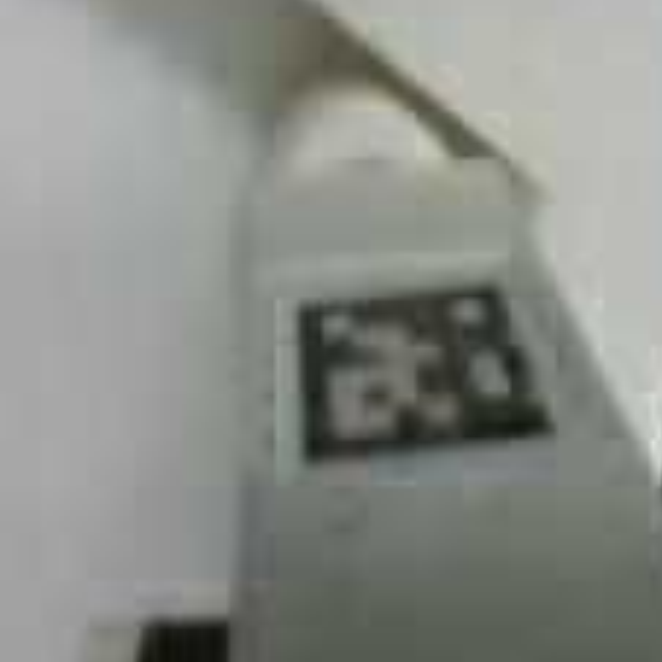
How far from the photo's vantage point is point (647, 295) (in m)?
0.129

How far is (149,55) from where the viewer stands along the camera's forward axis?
14.3 centimetres

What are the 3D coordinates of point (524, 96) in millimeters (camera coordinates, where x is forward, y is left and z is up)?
(123, -26, 18)

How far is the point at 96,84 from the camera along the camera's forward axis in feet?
0.469

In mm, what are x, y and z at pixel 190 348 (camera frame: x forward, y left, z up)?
(150, 23, -1)

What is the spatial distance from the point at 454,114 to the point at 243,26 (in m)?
0.038

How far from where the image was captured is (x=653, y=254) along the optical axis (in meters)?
0.128

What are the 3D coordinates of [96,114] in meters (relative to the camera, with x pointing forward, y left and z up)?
(0.143, 0.036, 0.019)

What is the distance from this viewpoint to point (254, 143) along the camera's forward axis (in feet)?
0.482

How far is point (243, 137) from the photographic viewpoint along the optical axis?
5.77 inches

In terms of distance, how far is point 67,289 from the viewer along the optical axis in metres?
0.147

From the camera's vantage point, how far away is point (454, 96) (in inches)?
4.80

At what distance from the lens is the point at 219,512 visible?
155 millimetres

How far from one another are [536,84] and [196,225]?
56 mm

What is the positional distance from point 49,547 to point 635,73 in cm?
9.9

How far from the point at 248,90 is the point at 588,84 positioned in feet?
0.174

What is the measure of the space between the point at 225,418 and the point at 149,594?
2.0 centimetres

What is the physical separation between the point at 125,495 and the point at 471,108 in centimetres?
6.8
